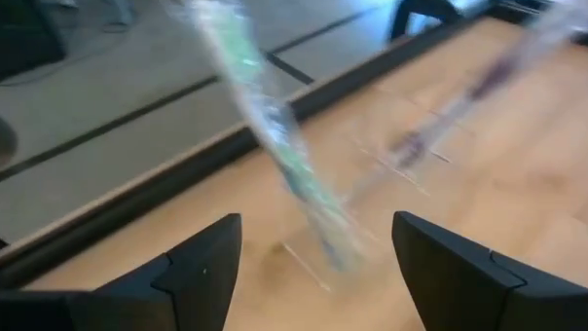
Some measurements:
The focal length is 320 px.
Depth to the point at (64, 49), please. 2.24 m
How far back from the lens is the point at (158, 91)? 1.88 m
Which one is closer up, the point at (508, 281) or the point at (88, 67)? the point at (508, 281)
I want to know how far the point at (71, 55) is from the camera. 2.23 m
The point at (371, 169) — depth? 0.29 m
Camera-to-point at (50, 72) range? 2.08 m
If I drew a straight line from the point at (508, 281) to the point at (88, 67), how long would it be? 2.58 m
